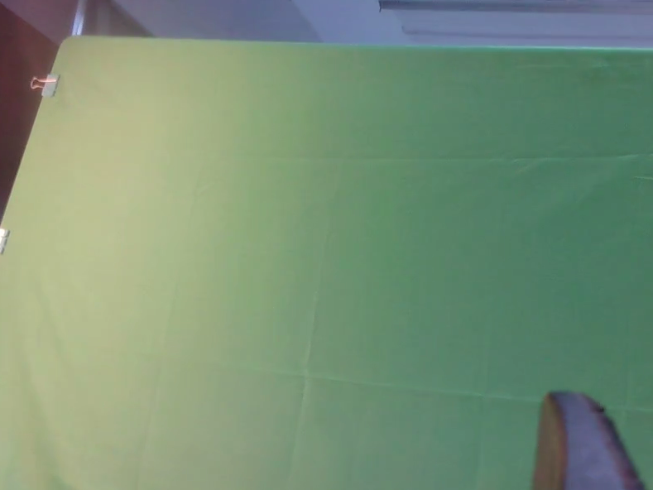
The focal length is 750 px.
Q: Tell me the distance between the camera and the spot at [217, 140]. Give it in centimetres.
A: 86.4
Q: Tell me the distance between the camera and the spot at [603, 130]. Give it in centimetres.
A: 68.5
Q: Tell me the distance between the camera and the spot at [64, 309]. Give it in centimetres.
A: 89.4
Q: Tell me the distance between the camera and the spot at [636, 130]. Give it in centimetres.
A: 67.4
